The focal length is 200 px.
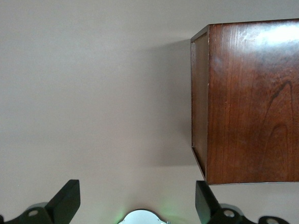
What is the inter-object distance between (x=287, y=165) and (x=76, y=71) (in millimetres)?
612

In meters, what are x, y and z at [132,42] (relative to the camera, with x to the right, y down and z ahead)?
(-0.051, -0.206, 0.588)

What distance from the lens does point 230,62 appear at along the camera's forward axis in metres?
0.386

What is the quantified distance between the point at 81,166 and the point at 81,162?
18mm

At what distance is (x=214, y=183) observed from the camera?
445 millimetres

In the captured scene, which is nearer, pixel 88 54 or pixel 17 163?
pixel 88 54

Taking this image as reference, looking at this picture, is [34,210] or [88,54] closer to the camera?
[34,210]

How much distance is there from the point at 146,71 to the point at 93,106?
202 millimetres

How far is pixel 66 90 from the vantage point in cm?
62.8

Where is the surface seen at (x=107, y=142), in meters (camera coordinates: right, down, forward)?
(-0.140, 0.105, 0.662)

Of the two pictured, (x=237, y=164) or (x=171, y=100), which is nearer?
(x=237, y=164)

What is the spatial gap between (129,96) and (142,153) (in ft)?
0.650

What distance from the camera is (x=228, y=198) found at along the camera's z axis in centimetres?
69.2

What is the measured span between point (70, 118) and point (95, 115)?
0.083 metres

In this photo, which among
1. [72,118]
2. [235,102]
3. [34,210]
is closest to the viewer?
[34,210]

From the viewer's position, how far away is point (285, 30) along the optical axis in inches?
14.54

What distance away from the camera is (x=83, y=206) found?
0.722 metres

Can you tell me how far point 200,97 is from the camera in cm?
47.4

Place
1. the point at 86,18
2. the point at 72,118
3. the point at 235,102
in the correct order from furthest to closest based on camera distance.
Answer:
the point at 72,118, the point at 86,18, the point at 235,102

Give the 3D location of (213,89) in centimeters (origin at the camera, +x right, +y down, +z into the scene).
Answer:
(12.9, -4.5, 39.9)

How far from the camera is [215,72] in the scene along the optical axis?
1.284 feet

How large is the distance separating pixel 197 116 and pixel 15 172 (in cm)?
66.9

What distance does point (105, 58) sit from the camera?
0.601 metres
